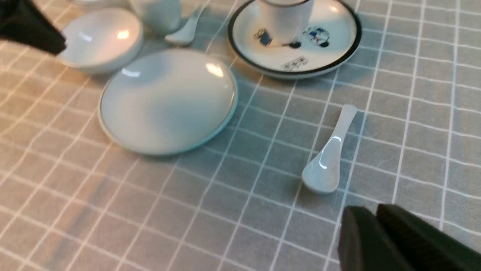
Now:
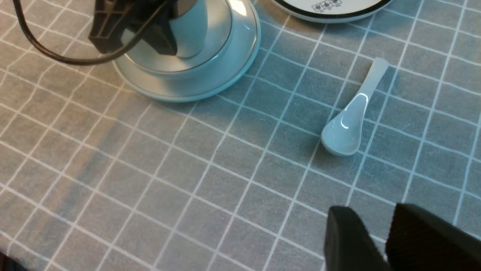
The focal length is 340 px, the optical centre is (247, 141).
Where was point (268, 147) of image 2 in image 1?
[253, 191]
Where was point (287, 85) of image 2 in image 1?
[266, 134]
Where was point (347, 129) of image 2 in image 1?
[326, 169]
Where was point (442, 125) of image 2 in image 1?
[415, 160]
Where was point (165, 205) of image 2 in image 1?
[154, 255]
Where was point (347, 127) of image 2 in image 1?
[325, 167]
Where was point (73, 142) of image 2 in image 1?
[62, 199]
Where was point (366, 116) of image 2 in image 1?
[342, 157]
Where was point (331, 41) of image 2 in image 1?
[302, 93]
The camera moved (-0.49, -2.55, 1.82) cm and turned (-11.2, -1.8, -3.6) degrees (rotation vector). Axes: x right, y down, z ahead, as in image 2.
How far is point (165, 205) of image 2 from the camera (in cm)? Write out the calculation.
Match in image 1: (154, 255)
Lens distortion: small
Without the rotation = (154, 255) rotated by (11.2, 1.8, 3.6) degrees = (165, 179)
Parallax in y = 179 - 205 = -26 px
Pixels from centre = 179 - 141 = 38 px
Depth = (focal length * move down - pixels from centre * move ahead) / parallax = (340 * (-2.55) - 38 * 1.82) / (-26) = (-867 - 69.16) / (-26) = -936.16 / (-26) = 36.0 cm
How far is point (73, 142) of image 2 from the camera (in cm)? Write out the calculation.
Match in image 1: (62, 199)
Lens distortion: small
Without the rotation = (62, 199) rotated by (11.2, 1.8, 3.6) degrees = (76, 121)
Parallax in y = 121 - 142 = -21 px
Pixels from centre = 121 - 141 = -20 px
Depth = (focal length * move down - pixels from centre * move ahead) / parallax = (340 * (-2.55) - (-20) * 1.82) / (-21) = (-867 - (-36.4)) / (-21) = -830.6 / (-21) = 39.6 cm
